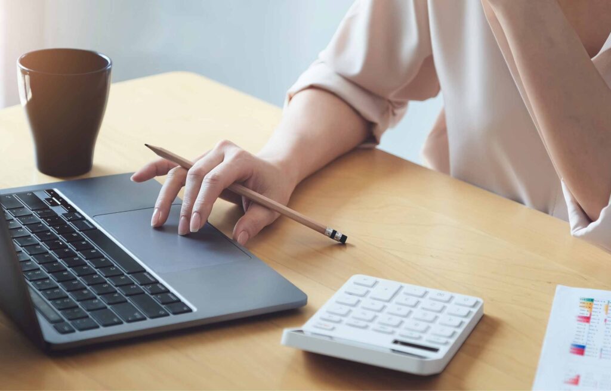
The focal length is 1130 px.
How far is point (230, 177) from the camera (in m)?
0.919
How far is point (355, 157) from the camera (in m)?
1.097
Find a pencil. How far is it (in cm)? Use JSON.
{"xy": [258, 199], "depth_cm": 91.6}
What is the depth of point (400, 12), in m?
1.157
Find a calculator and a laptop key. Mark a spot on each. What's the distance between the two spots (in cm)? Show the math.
Calculator: at (389, 326), depth ≈ 76.2 cm
Laptop key: at (113, 251), depth ≈ 83.7 cm
Offset in the image plane ≈ 20.5 cm
Depth offset = 83.7 - 76.2 = 7.5 cm
Distance = √(offset in the image plane² + depth offset²) = √(20.5² + 7.5²) = 21.8 cm
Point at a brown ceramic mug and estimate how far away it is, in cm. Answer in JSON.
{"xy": [65, 106], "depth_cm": 96.5}
